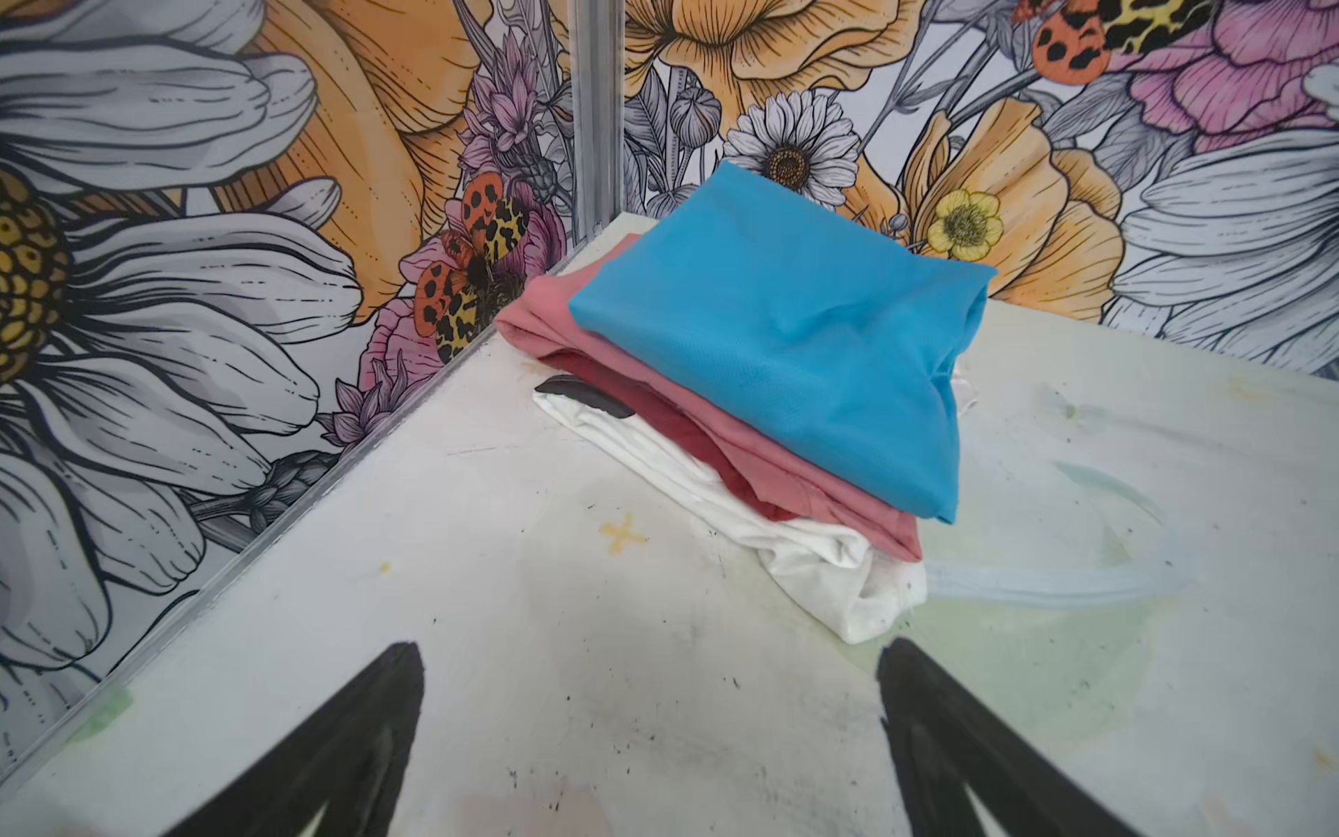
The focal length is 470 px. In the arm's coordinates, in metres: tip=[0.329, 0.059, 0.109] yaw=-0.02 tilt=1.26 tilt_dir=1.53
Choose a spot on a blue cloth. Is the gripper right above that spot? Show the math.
Blue cloth: at (764, 300)
Going straight down, the gripper lands at: (644, 778)
Offset right in the image: about 0.056 m
Offset up in the image: about 0.167 m
Image right, in the arm's axes = (cos(yaw), sin(yaw)) = (cos(-0.02), sin(-0.02)) = (1.000, -0.020)
Image up, in the arm's axes = (-sin(yaw), cos(yaw)) = (0.020, 1.000)
Move = offset right * image right + offset up * image up = 0.056 * (1.000, -0.020) + 0.167 * (0.020, 1.000) = (0.059, 0.166) m
Goal = tip + move = (0.329, 0.059) + (0.059, 0.166) = (0.388, 0.225) m
Length of the move = sqrt(0.059^2 + 0.166^2) = 0.176 m
Lined up (within 0.02 m)? 0.176 >= 0.02, so no
